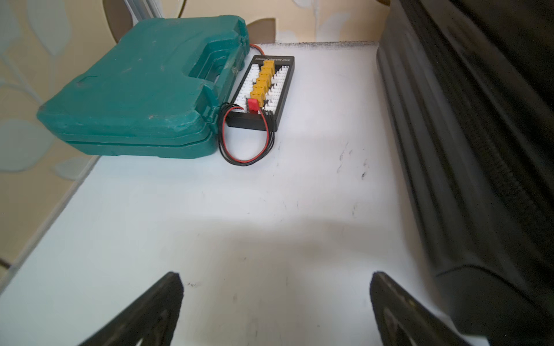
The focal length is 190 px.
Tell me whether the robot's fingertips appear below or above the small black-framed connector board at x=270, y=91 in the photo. below
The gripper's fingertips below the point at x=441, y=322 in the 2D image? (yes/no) no
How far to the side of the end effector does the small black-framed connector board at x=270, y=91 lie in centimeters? 0.8 cm to the left
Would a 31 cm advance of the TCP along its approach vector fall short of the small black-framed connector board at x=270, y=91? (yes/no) no
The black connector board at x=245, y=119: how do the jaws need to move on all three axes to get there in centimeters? 3.7 cm to the left, then 3.6 cm up, then 17.1 cm forward
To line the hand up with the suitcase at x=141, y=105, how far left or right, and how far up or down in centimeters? 13.6 cm to the left, then 5.6 cm up
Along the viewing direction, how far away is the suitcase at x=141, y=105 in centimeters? 19.5 cm
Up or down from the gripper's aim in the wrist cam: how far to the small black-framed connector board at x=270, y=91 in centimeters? 6.1 cm up
